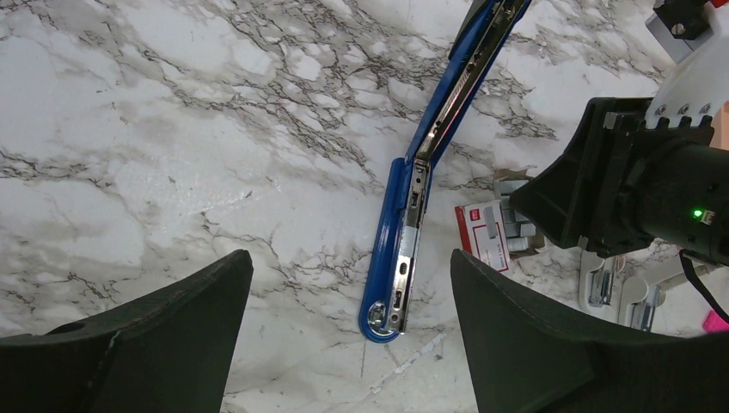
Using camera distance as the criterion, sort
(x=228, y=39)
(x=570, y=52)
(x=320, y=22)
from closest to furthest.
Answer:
(x=228, y=39), (x=320, y=22), (x=570, y=52)

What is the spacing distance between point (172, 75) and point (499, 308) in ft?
0.949

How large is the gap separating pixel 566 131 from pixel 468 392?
0.896 feet

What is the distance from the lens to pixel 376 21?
0.333 m

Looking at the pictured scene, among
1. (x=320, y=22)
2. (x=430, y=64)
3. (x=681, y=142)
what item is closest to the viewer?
(x=681, y=142)

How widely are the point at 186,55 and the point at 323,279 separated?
7.99 inches

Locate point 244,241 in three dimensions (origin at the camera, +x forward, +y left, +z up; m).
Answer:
(0.282, 0.093, -0.023)

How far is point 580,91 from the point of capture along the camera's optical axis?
1.287 ft

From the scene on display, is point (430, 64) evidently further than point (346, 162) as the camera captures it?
Yes

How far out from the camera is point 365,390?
0.295m

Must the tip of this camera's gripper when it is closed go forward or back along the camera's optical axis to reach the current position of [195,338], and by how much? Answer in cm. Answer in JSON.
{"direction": "back", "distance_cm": 5.0}

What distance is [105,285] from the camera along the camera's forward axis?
25.3 cm

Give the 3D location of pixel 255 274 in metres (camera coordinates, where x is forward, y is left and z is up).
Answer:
(0.282, 0.085, -0.048)

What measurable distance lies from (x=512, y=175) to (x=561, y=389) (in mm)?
309

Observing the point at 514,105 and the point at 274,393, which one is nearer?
the point at 274,393

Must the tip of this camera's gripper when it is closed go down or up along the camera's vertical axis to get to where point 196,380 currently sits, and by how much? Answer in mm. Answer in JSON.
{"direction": "down", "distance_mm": 27}

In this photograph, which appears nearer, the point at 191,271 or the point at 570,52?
the point at 191,271

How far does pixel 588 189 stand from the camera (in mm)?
237

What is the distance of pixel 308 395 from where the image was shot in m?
0.283

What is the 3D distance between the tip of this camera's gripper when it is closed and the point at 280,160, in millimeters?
170

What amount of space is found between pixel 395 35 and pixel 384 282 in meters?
0.220

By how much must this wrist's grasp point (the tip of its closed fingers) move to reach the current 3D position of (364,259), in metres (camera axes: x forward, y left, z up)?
(0.158, -0.005, -0.021)

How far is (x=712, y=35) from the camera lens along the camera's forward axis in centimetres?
18.5

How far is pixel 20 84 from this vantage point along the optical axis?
25.2cm

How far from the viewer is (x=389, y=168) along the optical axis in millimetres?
322

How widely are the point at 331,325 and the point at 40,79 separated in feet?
0.890

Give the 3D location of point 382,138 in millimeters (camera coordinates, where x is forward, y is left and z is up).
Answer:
(323, -13, 62)
